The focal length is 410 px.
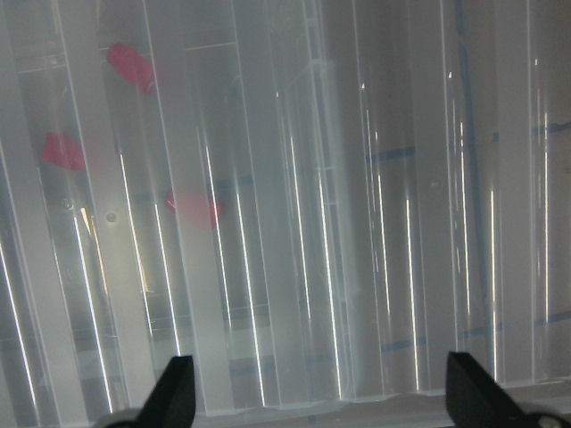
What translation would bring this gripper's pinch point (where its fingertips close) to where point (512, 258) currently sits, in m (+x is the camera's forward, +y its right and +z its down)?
(0.360, 0.271, -0.002)

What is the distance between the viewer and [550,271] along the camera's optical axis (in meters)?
0.525

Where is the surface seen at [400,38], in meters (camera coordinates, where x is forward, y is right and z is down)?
(0.474, 0.129, -0.201)

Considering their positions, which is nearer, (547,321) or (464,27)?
(464,27)

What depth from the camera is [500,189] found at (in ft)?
1.659

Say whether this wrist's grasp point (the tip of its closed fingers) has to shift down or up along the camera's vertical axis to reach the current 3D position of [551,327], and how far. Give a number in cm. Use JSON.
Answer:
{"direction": "down", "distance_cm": 9.0}

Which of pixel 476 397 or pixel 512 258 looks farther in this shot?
pixel 512 258

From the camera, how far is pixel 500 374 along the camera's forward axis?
0.545 meters

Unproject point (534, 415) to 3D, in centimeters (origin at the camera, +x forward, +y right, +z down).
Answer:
(10.4, 6.3, 5.1)

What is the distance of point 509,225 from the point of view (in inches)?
20.20

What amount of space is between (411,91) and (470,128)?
84 millimetres

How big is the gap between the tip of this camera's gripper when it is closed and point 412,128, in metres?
0.392

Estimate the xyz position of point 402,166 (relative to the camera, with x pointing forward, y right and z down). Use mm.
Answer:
(498, 138, -57)

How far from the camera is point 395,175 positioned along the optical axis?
50.0 cm

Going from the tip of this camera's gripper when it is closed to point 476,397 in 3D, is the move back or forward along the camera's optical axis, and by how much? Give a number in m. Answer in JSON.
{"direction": "back", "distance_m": 0.039}

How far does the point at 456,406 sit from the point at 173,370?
0.094 meters

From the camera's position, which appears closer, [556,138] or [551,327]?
[556,138]

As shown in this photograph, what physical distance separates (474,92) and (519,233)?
0.183 m

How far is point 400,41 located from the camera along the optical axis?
475 mm

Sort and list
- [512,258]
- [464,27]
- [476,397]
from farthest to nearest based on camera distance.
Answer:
[512,258], [464,27], [476,397]

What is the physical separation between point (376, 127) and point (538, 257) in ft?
0.869

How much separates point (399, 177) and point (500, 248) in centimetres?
15.9

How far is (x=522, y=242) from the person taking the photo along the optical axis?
1.698 feet

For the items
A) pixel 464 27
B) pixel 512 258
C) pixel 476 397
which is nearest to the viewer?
pixel 476 397

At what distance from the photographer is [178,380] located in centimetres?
12.8

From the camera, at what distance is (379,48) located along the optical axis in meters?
0.476
